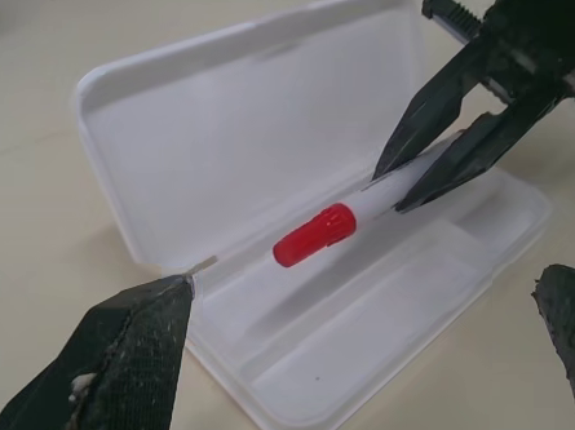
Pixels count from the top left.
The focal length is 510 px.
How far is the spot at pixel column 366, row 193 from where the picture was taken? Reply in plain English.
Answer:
It's about 8.4 in away.
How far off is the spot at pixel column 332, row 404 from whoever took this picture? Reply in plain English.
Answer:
Somewhere near 7.9 in.
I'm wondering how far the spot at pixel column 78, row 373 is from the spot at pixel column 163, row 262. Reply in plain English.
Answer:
6.7 in
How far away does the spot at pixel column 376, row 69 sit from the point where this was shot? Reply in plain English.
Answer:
About 11.2 in.
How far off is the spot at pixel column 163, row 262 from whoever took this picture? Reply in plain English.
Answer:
Roughly 9.2 in.
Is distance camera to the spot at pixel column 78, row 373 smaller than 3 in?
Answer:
Yes.
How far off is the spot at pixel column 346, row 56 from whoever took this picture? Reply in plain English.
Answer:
It's roughly 10.6 in from the lens.
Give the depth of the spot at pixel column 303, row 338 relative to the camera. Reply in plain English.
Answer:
8.7 in from the camera.
